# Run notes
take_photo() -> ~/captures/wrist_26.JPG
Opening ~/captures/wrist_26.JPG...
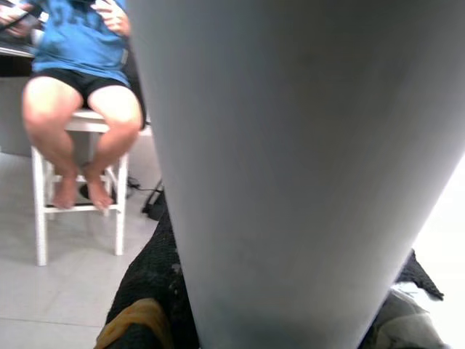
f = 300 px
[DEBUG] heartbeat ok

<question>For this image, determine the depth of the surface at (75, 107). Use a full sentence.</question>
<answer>In camera coordinates, the surface at (75, 107) has a depth of 0.941 m.</answer>
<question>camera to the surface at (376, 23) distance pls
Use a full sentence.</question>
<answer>From the lens, the surface at (376, 23) is about 0.028 m away.</answer>
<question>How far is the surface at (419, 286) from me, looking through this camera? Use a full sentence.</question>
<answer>The range from the camera to the surface at (419, 286) is 0.063 m.</answer>
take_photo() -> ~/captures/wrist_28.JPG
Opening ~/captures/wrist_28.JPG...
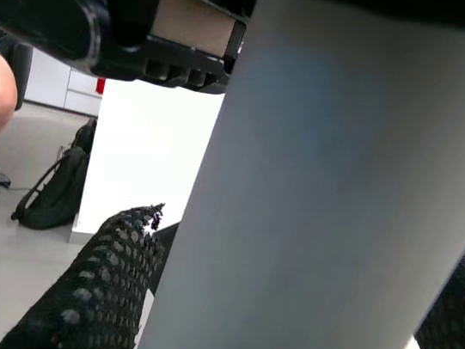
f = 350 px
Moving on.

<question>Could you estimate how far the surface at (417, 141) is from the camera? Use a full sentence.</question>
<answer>The camera is separated from the surface at (417, 141) by 0.055 m.</answer>
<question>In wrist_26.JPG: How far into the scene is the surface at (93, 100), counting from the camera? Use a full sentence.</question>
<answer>From the lens, the surface at (93, 100) is about 0.974 m away.</answer>
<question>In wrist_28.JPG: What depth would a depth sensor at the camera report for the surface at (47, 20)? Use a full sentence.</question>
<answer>The camera sees the surface at (47, 20) at a depth of 0.088 m.</answer>
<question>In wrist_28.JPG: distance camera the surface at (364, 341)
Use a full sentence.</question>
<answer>In camera coordinates, the surface at (364, 341) has a depth of 0.061 m.</answer>
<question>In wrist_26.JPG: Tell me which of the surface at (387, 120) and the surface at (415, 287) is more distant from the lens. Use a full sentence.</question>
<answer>Of the surface at (387, 120) and the surface at (415, 287), the more remote from the camera is the surface at (415, 287).</answer>
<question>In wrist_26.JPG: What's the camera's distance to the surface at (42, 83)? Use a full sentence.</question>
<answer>Measured from the camera, the surface at (42, 83) is 0.880 m away.</answer>
